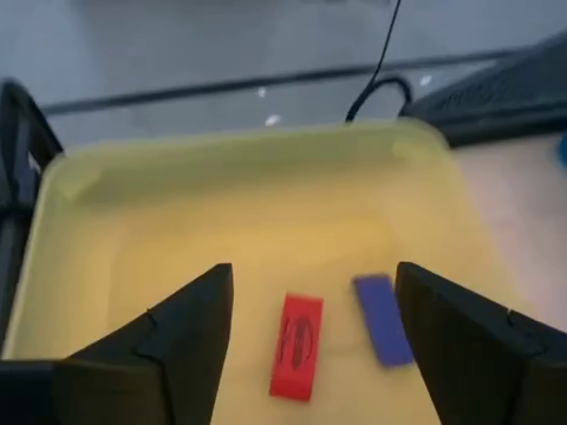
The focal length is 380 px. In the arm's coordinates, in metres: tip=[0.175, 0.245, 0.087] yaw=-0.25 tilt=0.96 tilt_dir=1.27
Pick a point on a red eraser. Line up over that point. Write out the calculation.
Red eraser: at (299, 346)
Going straight down, the gripper lands at: (289, 364)
Error right in the image ≈ 0.005 m
Error up in the image ≈ 0.009 m
Image right, in the arm's axes = (cos(yaw), sin(yaw)) = (cos(-0.25), sin(-0.25)) = (0.969, -0.247)
Image up, in the arm's axes = (-sin(yaw), cos(yaw)) = (0.247, 0.969)
Move = error right × image right + error up × image up = 0.005 × (0.969, -0.247) + 0.009 × (0.247, 0.969) = (0.007, 0.007) m
Target = tip + move = (0.175, 0.245) + (0.007, 0.007) = (0.182, 0.252) m
Length of the move = √(0.007² + 0.007²) = 0.010 m
Lined up already (within 0.02 m)? 0.010 < 0.02, so yes
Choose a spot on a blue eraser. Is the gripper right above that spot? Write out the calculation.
Blue eraser: at (379, 319)
Going straight down, the gripper lands at: (289, 364)
Error right in the image ≈ 0.049 m
Error up in the image ≈ 0.024 m
Image right, in the arm's axes = (cos(yaw), sin(yaw)) = (cos(-0.25), sin(-0.25)) = (0.969, -0.247)
Image up, in the arm's axes = (-sin(yaw), cos(yaw)) = (0.247, 0.969)
Move = error right × image right + error up × image up = 0.049 × (0.969, -0.247) + 0.024 × (0.247, 0.969) = (0.053, 0.011) m
Target = tip + move = (0.175, 0.245) + (0.053, 0.011) = (0.228, 0.256) m
Length of the move = √(0.053² + 0.011²) = 0.054 m
Lined up (within 0.02 m)? 0.054 ≥ 0.02, so no
